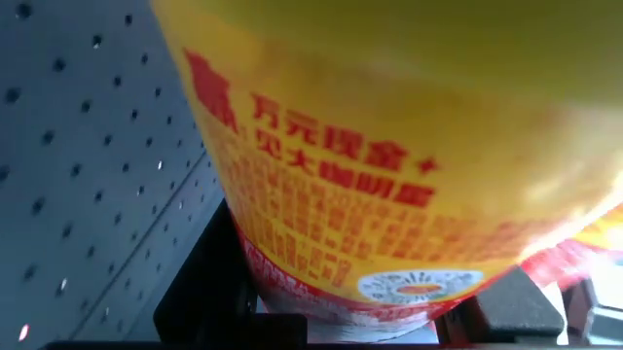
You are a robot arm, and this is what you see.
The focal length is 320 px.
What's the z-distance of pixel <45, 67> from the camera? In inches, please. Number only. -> 5.5
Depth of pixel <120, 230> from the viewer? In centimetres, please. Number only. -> 21.1
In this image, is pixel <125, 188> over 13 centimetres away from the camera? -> yes
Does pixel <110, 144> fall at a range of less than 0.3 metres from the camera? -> yes
